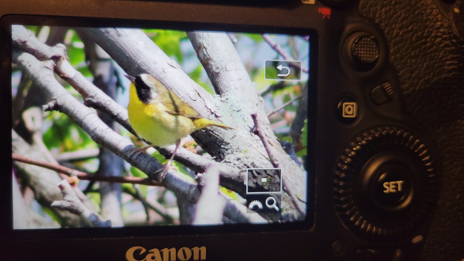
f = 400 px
The camera is separated from the camera lcd screen by 3.5 inches.
The rear control dial sits 3.5 inches from the camera.
Point [91, 182] sits 3.4 inches from the camera.
The z-distance from the camera to point [191, 125] is 3.5 inches.
The range from the camera to point [20, 187] is 3.3 inches.
